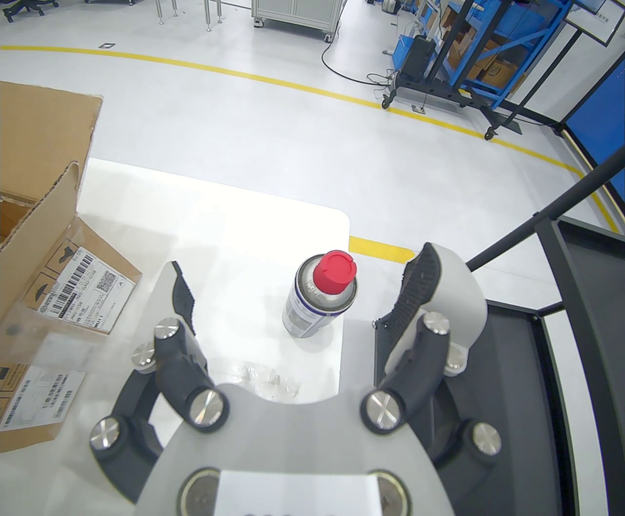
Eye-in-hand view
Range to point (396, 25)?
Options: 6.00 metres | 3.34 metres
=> 3.34 metres
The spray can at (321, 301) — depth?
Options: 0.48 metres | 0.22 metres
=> 0.22 metres
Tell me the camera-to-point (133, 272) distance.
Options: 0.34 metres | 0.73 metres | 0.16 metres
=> 0.34 metres
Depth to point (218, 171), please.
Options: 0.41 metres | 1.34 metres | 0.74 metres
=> 1.34 metres
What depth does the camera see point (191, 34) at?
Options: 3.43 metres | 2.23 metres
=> 2.23 metres
